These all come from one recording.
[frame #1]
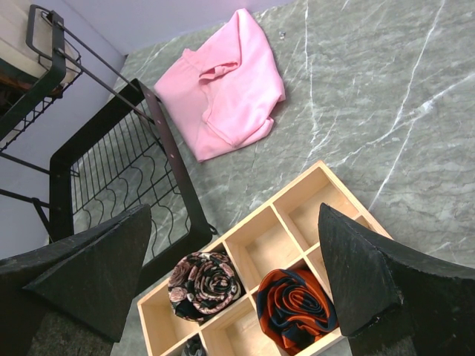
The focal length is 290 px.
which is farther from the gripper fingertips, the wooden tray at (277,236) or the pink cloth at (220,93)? pink cloth
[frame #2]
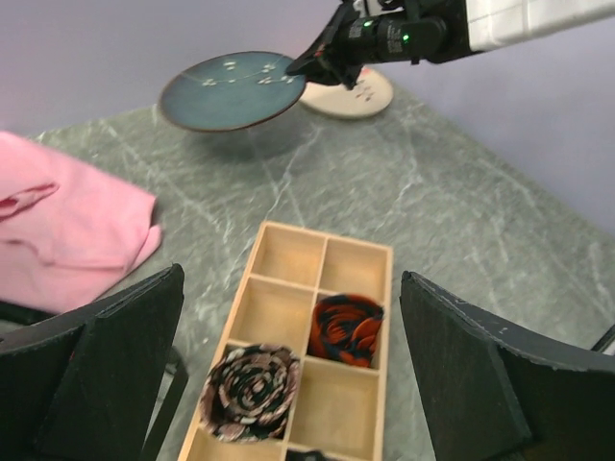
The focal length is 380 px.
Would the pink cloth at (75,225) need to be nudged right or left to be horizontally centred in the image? right
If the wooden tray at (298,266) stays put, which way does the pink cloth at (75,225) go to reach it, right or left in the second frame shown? right
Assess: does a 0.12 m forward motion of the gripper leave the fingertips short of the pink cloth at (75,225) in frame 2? yes
